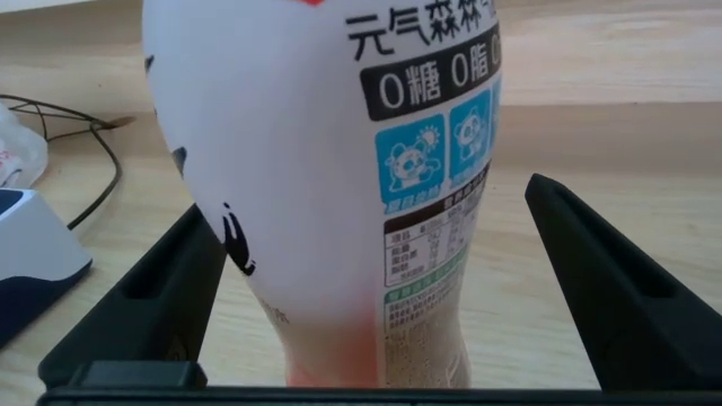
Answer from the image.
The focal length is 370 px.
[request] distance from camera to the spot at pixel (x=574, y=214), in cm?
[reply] ~10.0 centimeters
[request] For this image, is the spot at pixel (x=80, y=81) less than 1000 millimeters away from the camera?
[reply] Yep
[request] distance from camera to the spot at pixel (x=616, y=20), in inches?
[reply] ~12.4 inches
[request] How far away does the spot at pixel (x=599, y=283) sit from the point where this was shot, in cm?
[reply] ~8.6 centimeters
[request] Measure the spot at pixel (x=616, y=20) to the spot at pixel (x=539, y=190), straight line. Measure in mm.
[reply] ~303 millimeters
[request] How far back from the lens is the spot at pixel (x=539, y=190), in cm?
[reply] ~11.4 centimeters
